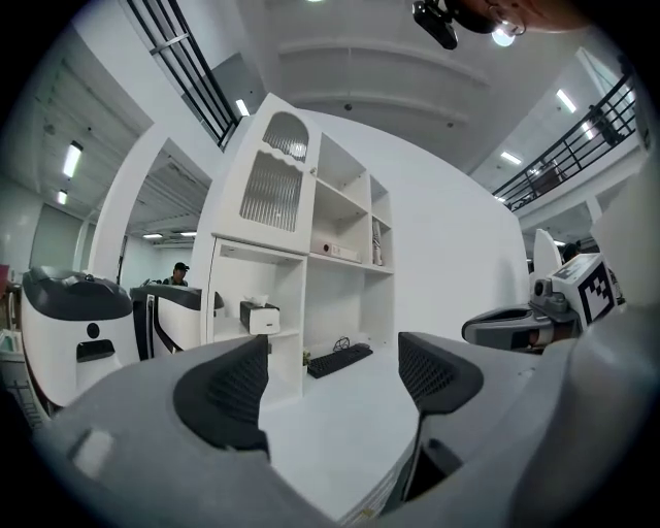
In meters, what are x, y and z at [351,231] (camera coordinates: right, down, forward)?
(0.116, -0.182, 0.911)

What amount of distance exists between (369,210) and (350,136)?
4.168 feet

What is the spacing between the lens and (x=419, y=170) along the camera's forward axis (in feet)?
4.469

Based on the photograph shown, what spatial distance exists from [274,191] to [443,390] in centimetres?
54.1

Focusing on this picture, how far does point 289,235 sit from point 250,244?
0.401 feet

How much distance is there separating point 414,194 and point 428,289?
0.862 meters

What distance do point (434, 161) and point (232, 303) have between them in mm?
2599

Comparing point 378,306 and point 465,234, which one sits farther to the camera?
point 465,234

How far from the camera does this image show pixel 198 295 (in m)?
0.310

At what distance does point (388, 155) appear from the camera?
1.397m

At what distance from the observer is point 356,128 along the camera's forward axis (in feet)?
4.949

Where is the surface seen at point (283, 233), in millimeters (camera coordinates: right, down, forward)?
(-147, -86, 456)

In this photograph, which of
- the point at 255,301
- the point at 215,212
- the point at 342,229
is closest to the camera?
the point at 215,212

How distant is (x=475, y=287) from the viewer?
1122mm

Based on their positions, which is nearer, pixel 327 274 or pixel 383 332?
pixel 383 332

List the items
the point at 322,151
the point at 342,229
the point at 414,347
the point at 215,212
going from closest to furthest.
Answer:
the point at 414,347, the point at 215,212, the point at 322,151, the point at 342,229

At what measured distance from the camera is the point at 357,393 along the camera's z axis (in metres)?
0.493

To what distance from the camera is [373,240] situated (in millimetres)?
860

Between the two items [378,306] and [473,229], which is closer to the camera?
[378,306]

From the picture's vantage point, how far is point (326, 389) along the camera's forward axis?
509mm

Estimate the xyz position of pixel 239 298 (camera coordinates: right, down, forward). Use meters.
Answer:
(-0.826, 0.329, 1.264)

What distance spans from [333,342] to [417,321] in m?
0.662

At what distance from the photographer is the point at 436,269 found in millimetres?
1136
